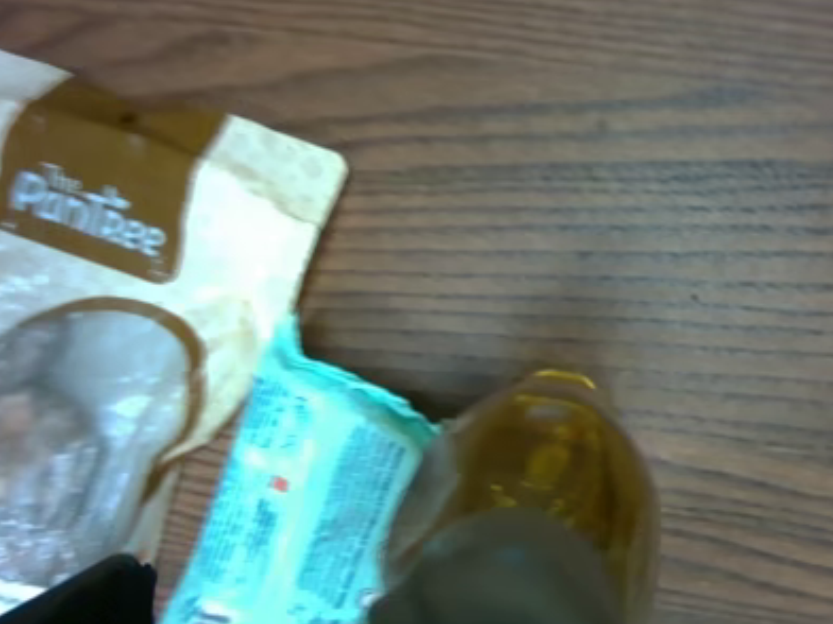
- i need to know: does the teal packet at <281, 586> go farther from the camera or closer to the camera when it's moved to the bottle at <508, 618>?
[a] farther [b] closer
- [b]
- Along the image's horizontal axis, which side of the jaws does the teal packet at <281, 586> fall on?
[a] left [b] right
- [a]
- Toward the teal packet at <281, 586>: must the bottle at <508, 618> shift left or right in the frame?
[a] left [b] right
- [a]
